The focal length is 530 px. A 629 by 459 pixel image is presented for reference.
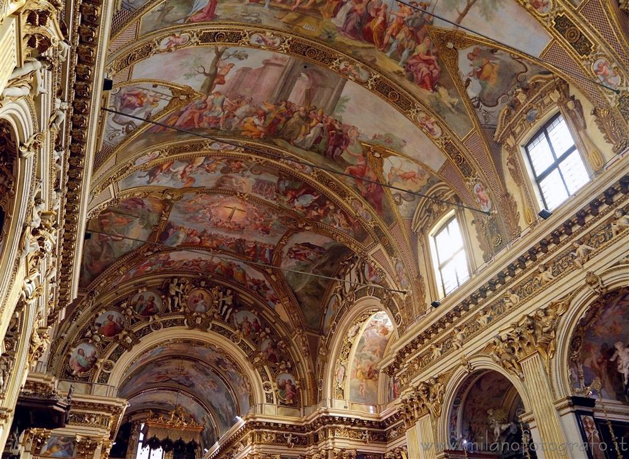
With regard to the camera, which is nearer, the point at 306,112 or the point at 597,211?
the point at 597,211

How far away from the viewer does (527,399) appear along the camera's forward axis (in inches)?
390

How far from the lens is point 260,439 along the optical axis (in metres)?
18.2

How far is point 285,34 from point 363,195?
16.9ft

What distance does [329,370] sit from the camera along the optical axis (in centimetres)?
1927

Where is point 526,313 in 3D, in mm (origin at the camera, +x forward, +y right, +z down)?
(10320, 4122, 1630)

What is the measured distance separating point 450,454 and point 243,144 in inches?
356

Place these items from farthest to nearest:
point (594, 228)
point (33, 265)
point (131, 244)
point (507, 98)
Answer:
point (131, 244)
point (507, 98)
point (594, 228)
point (33, 265)

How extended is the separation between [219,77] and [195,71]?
0.63 m

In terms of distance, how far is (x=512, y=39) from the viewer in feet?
35.1

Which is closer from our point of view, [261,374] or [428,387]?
[428,387]

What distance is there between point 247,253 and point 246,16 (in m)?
9.55

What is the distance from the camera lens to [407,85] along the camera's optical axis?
12617mm

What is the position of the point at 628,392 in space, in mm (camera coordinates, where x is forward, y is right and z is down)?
(9430, 5574, 2896)

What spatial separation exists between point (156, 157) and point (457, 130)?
7559mm

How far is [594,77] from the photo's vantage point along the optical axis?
32.2ft

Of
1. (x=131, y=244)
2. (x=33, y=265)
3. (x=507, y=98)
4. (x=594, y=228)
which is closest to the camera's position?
(x=33, y=265)

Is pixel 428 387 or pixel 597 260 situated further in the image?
pixel 428 387

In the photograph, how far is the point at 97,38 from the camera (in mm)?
6707

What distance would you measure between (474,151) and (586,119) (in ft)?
9.12

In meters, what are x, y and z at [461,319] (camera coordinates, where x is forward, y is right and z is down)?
(12.12, 3.35, 2.06)

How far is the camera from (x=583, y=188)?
31.0 feet

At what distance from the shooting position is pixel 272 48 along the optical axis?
1211cm
